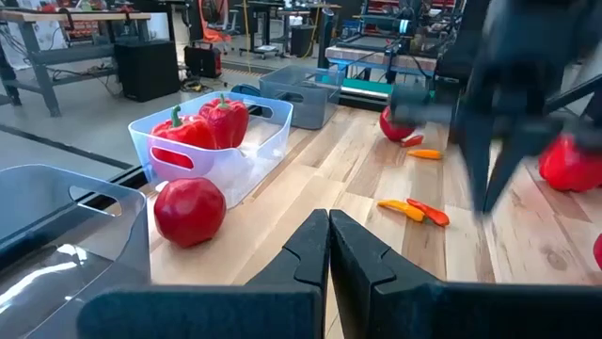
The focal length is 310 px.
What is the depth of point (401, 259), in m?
0.068
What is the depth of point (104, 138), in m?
2.535
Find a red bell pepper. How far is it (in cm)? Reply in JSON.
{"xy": [393, 133], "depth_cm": 54.7}
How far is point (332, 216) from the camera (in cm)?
9.9
